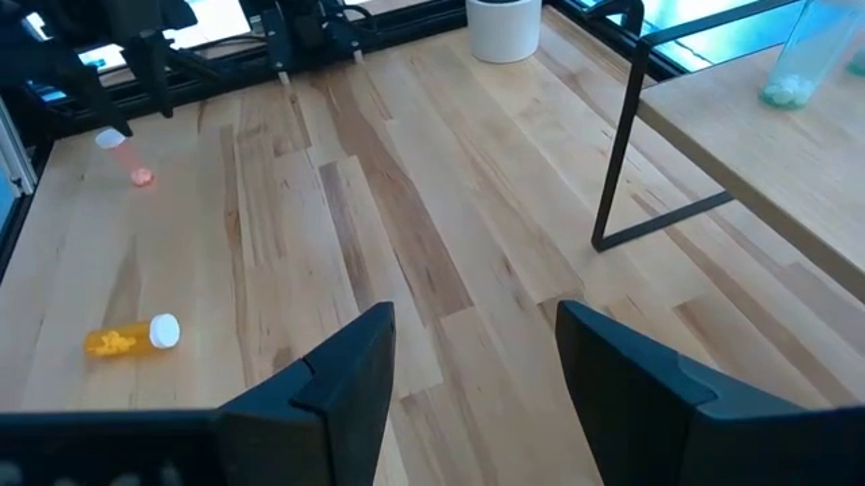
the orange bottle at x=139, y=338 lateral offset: left: 25.0 cm
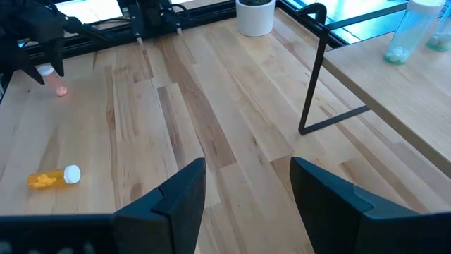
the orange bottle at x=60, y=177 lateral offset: left: 26.2 cm
